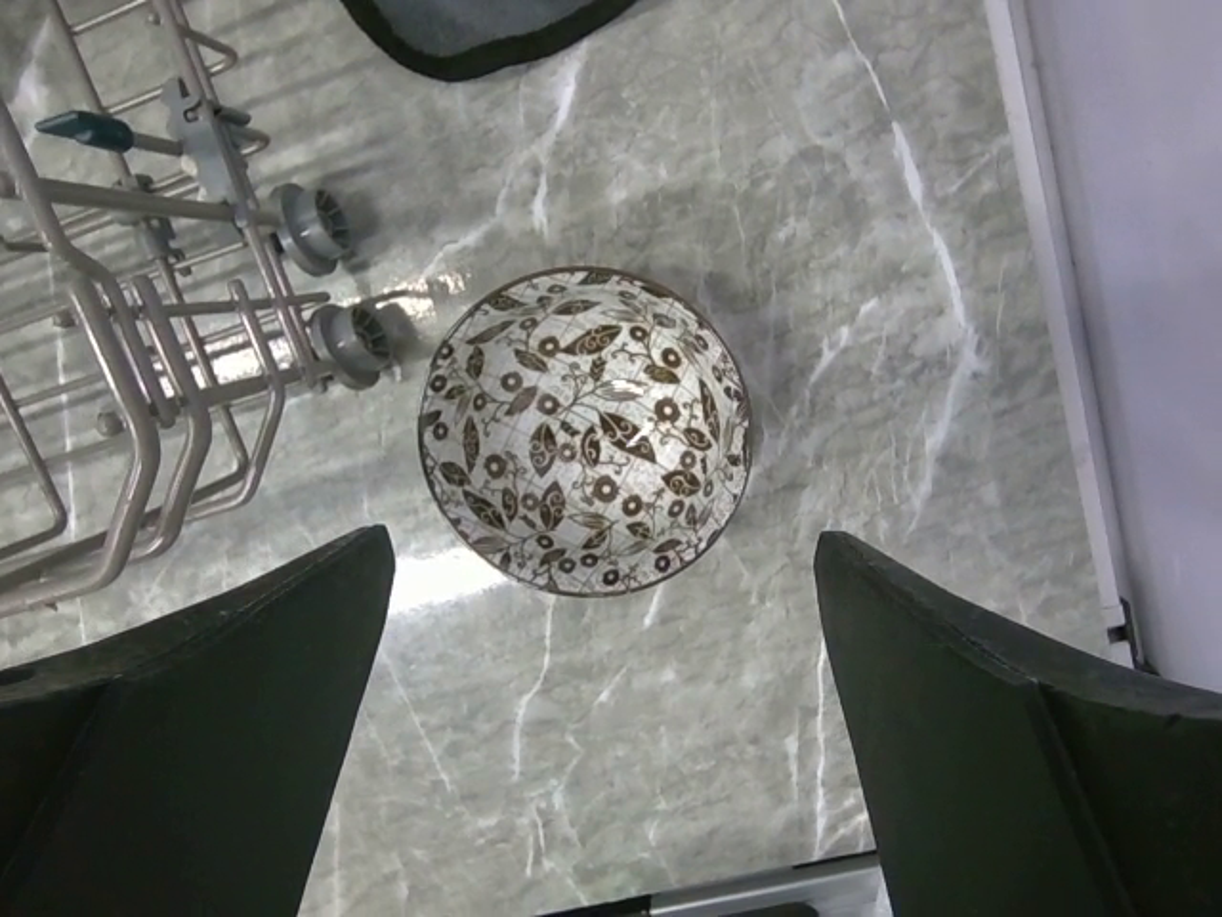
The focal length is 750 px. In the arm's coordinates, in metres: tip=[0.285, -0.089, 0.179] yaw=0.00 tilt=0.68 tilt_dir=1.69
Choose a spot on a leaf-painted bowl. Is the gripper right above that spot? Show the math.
Leaf-painted bowl: at (587, 409)
Spot straight below the gripper: (654, 420)
Error right in the image ~ -0.028 m
Error up in the image ~ 0.003 m
Image right, in the arm's axes = (cos(yaw), sin(yaw)) = (cos(0.00), sin(0.00)) = (1.000, 0.000)
Image up, in the arm's axes = (-sin(yaw), cos(yaw)) = (0.000, 1.000)
Move = error right * image right + error up * image up = -0.028 * (1.000, 0.000) + 0.003 * (0.000, 1.000) = (-0.028, 0.003) m
Goal = tip + move = (0.285, -0.089) + (-0.028, 0.003) = (0.257, -0.086) m
Length of the move = sqrt((-0.028)**2 + 0.003**2) = 0.028 m
Lined up (within 0.02 m)? 0.028 >= 0.02, so no
